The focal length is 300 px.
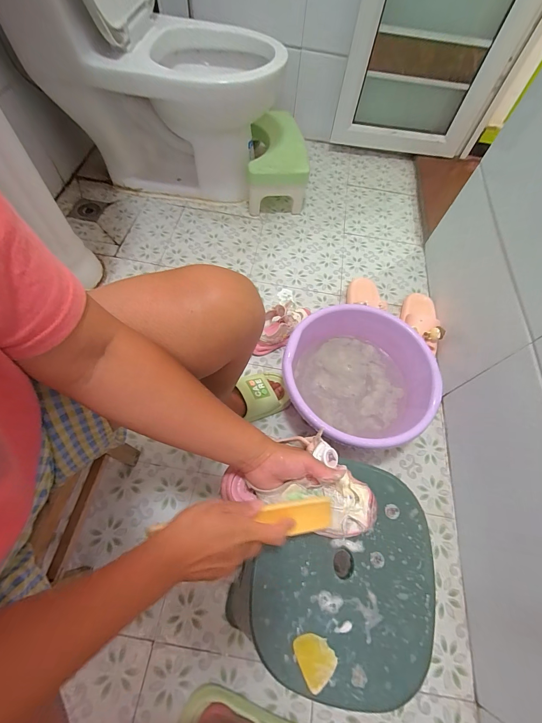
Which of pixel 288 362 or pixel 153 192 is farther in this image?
pixel 153 192

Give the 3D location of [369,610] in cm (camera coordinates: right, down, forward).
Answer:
(12.7, 31.8, 38.9)

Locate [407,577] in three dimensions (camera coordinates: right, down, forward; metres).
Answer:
(0.182, 0.289, 0.406)

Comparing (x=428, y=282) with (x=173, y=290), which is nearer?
(x=173, y=290)

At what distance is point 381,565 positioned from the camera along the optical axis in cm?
41.2

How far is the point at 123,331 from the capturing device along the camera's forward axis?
0.947ft

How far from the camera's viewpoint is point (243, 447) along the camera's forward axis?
356 mm

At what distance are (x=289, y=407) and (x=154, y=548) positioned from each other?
54.2 centimetres

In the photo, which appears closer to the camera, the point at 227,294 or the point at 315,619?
the point at 227,294

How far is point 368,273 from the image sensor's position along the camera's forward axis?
3.461 ft

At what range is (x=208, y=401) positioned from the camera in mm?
335

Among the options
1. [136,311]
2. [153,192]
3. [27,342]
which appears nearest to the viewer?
[27,342]

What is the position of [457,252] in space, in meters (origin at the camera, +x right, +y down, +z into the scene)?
(0.616, -0.358, 1.003)

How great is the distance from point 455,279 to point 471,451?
0.545 meters

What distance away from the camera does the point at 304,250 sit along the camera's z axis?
1098 mm

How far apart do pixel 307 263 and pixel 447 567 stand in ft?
3.043

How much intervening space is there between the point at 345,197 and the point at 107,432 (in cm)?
126.1

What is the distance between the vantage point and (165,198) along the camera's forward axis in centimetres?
121.0

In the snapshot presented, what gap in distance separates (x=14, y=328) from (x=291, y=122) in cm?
142.9

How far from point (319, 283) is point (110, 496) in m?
0.842

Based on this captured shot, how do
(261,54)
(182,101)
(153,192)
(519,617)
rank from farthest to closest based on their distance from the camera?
(153,192) > (261,54) > (182,101) > (519,617)

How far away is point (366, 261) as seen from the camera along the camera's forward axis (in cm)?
108.3

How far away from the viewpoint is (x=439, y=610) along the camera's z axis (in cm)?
62.6
